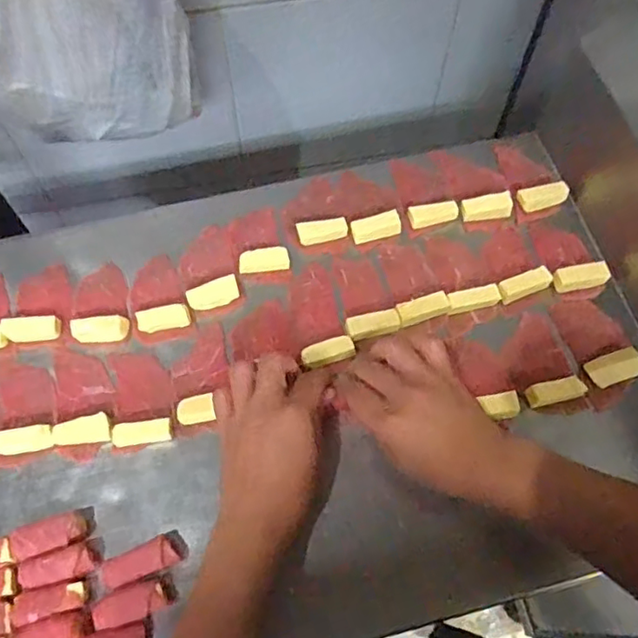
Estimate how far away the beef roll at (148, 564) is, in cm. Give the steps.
Opposite edges: (100, 582), (184, 542)
Real size ≈ 7.1 cm
Size in the image = √((184 − 100)² + (582 − 542)²) = 93 px
Focal length ≈ 600 px
Distance from the camera = focal length × real size / size in the image = 600 × 7.1 / 93 = 45.8 cm
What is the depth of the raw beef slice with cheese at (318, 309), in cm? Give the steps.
Opposite edges: (301, 270), (334, 362)
Real size ≈ 9.1 cm
Size in the image = √((334 − 301)² + (362 − 270)²) = 98 px
Distance from the camera = focal length × real size / size in the image = 600 × 9.1 / 98 = 55.7 cm
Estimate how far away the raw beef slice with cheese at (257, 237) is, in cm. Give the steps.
Opposite edges: (261, 208), (261, 280)
Real size ≈ 7.0 cm
Size in the image = 280 − 208 = 72 px
Distance from the camera = focal length × real size / size in the image = 600 × 7.0 / 72 = 58.3 cm
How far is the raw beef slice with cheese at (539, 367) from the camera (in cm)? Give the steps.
Opposite edges: (523, 314), (574, 401)
Real size ≈ 8.9 cm
Size in the image = √((574 − 523)² + (401 − 314)²) = 101 px
Distance from the camera = focal length × real size / size in the image = 600 × 8.9 / 101 = 52.9 cm
